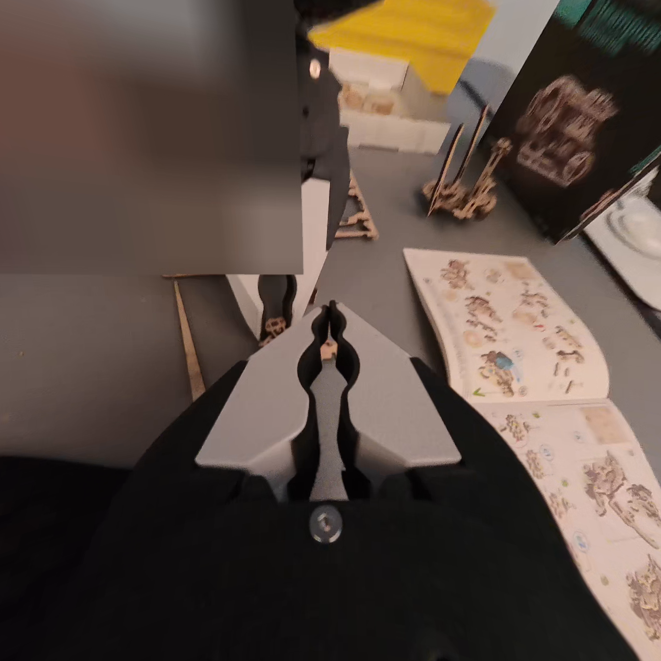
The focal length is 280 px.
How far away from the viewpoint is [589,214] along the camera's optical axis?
27.5cm

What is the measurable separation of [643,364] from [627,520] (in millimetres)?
147

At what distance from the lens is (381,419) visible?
0.07 meters

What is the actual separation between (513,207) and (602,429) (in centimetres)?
26.5

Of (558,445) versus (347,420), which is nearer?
(347,420)

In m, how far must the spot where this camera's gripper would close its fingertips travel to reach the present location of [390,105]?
0.42

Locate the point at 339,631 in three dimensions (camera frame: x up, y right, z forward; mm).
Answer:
(-42, 1, 39)

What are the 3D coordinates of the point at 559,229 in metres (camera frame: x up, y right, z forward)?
(0.111, 0.250, 0.303)

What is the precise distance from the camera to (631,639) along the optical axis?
5.78 inches

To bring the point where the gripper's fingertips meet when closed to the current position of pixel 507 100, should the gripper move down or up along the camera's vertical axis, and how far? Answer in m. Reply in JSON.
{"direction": "up", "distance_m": 0.276}

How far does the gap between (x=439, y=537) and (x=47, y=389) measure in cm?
21.0

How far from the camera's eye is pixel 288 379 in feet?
0.29

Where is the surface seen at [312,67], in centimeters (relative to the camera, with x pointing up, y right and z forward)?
(13.7, -0.9, 14.5)

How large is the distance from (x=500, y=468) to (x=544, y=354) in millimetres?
200

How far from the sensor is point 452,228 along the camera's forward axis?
29.9 cm

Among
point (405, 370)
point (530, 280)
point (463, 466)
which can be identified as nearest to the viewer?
point (463, 466)

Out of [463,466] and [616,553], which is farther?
[616,553]

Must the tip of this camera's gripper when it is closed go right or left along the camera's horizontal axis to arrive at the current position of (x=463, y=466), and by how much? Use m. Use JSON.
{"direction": "right", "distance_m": 0.032}

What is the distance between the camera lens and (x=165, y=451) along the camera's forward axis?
2.62 inches

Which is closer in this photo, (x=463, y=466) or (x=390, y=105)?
(x=463, y=466)

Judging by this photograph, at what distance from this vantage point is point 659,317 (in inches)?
11.31

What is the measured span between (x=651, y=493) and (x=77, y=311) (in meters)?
0.40

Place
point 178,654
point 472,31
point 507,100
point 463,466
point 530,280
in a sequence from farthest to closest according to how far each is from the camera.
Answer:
point 472,31 > point 507,100 > point 530,280 > point 463,466 > point 178,654

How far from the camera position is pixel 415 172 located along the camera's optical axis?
340mm

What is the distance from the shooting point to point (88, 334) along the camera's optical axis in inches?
6.95

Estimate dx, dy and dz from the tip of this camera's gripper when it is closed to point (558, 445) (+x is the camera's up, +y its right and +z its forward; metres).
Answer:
(-0.093, 0.160, 0.040)

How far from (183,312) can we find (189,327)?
12 mm
